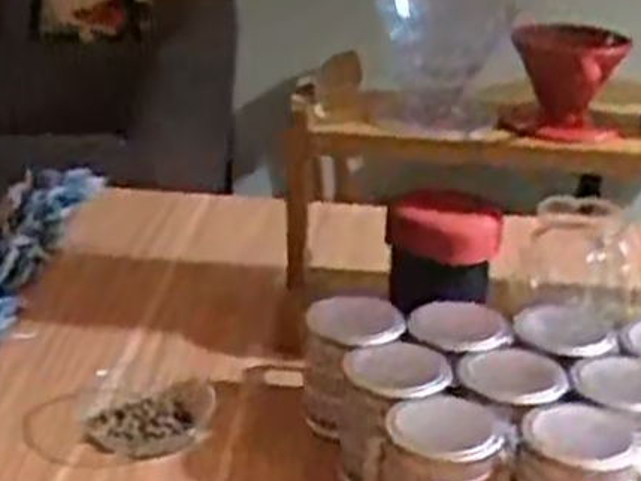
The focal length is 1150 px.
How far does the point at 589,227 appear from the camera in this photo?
102.6cm

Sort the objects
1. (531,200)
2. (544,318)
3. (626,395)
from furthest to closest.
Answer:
(531,200) > (544,318) > (626,395)

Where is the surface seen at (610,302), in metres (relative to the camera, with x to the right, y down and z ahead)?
(0.235, 0.050, 0.939)

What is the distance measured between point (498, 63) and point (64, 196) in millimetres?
495

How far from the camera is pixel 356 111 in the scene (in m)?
0.937

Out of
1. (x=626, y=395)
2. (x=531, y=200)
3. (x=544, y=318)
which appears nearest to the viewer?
(x=626, y=395)

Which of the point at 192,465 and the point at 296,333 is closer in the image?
the point at 192,465

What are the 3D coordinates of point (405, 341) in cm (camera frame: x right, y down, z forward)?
(6.0, 7.2, 81.6)

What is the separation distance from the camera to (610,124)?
0.908 m

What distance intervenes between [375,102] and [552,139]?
14.9 centimetres

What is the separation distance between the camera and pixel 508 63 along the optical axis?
923 millimetres

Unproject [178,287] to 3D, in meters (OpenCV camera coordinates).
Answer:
(-0.133, 0.044, 1.072)

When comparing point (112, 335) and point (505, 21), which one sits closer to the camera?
point (505, 21)

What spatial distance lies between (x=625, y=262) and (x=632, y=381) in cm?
20.1

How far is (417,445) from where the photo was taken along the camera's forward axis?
2.276ft

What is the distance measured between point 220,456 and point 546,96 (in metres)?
0.366

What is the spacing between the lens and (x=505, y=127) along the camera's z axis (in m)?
0.903

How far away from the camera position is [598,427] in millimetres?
728

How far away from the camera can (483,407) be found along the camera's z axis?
744mm

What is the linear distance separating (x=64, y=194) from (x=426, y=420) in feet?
1.927

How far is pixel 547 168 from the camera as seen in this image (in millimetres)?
926

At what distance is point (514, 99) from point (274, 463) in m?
0.366

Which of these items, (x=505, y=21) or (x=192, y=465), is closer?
(x=192, y=465)
